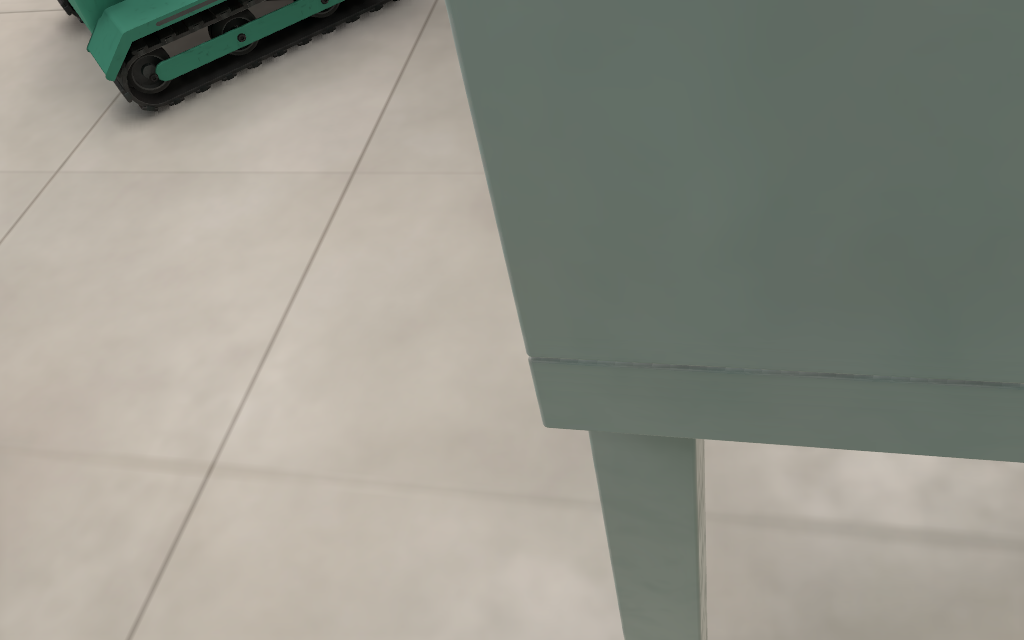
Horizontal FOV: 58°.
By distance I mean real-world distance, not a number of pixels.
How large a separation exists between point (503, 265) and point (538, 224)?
2.510 feet

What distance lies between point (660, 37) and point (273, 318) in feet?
2.861

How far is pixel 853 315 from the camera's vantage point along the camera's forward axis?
26.1cm

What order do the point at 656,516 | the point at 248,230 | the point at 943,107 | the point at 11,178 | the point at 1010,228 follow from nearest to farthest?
the point at 943,107 → the point at 1010,228 → the point at 656,516 → the point at 248,230 → the point at 11,178

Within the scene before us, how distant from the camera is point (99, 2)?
4.311 ft

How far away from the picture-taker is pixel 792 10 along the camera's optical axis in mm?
197

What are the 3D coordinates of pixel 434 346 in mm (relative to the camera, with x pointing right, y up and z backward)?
(-80, -27, -958)

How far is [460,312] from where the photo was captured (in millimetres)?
985

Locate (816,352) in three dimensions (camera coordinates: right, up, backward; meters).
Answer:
(0.091, -0.010, -0.275)

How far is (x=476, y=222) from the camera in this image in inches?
42.48

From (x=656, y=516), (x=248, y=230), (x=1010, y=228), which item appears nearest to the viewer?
(x=1010, y=228)

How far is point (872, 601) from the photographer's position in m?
0.707

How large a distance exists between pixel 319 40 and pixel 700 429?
1259mm

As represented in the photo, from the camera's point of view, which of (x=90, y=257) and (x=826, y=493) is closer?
(x=826, y=493)

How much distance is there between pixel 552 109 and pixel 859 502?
63.6 centimetres

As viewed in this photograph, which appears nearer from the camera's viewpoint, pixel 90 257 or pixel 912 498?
pixel 912 498

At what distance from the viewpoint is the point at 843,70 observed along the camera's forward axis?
205 mm

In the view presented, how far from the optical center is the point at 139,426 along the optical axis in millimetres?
949

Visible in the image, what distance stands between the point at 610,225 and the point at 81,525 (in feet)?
2.595

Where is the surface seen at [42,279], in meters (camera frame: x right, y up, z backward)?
(-0.578, 0.050, -1.139)

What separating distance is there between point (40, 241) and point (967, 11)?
1.224 metres

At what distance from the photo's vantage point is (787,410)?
0.299 m

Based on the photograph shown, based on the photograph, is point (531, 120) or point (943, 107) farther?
point (531, 120)
